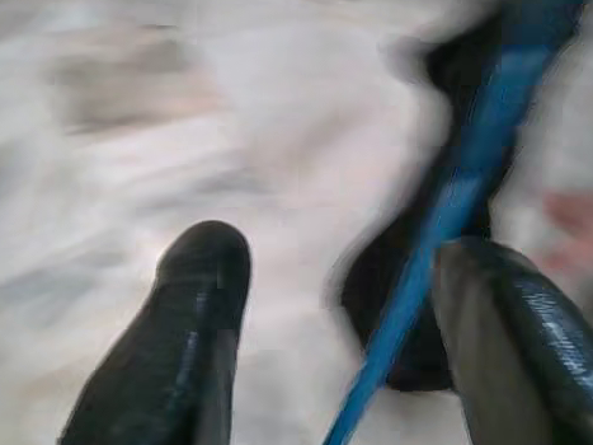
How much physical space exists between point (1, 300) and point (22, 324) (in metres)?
0.064

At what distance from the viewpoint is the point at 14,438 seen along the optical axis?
2.754 ft

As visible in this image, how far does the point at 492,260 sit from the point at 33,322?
966mm

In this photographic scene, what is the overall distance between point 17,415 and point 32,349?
0.107m

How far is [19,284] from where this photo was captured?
0.928 m

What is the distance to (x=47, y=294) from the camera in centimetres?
91.7

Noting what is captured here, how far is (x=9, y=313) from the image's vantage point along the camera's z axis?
908 mm

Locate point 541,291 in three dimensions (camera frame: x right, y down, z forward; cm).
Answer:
(3.4, 1.0, 7.0)

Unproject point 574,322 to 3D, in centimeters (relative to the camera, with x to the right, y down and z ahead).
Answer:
(3.5, 1.3, 6.4)

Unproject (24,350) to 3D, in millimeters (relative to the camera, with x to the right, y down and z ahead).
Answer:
(-464, 219, 882)

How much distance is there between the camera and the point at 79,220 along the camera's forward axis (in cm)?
97.7

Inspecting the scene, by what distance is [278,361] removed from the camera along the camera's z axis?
87.6cm

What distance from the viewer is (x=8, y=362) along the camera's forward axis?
2.875 feet

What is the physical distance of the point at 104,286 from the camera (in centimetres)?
91.8

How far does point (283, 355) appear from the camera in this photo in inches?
34.59
